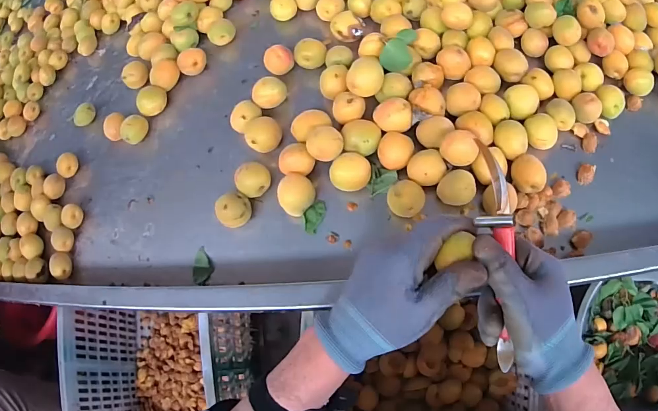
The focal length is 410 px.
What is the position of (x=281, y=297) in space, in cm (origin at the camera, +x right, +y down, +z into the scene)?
(-4.9, 9.4, 40.5)

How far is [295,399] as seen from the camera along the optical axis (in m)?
0.30

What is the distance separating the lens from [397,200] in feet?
1.44

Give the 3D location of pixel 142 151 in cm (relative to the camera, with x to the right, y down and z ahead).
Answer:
(-28.0, -7.9, 55.8)

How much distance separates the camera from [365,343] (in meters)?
0.30

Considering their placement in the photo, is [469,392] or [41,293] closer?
[41,293]

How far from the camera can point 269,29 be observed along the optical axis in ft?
2.00

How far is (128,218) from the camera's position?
52.9cm

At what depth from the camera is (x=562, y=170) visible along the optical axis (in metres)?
0.45

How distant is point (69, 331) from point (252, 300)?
51.8 cm

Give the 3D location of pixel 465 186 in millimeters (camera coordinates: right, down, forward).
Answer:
(149, -21, 428)

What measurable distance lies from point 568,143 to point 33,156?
0.89m

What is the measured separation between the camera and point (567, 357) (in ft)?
0.82

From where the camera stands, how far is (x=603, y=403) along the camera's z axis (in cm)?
24.0

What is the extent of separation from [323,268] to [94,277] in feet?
1.12

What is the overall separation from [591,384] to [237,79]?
0.59 meters

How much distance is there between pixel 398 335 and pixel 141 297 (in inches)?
11.88

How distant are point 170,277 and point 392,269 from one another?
325mm

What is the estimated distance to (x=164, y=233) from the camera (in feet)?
1.68
